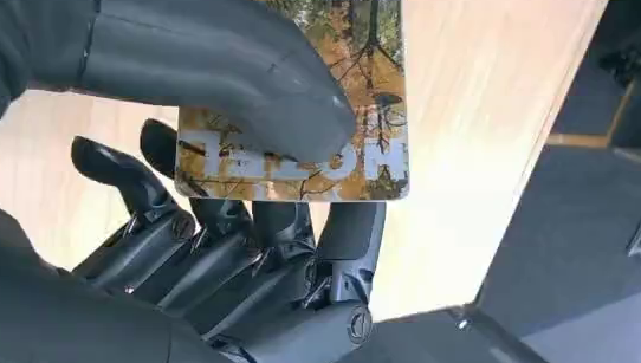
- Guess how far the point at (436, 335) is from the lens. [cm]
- About 144.6 cm.
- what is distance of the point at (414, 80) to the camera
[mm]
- Estimated at 391 mm.
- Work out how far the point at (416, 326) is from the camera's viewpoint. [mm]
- Approximately 1479 mm.
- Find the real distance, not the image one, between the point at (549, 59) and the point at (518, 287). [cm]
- The distance is about 193.1 cm.
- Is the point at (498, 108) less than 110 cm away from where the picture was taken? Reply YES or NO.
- YES.
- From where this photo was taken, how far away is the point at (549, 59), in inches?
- 18.9 in from the camera.
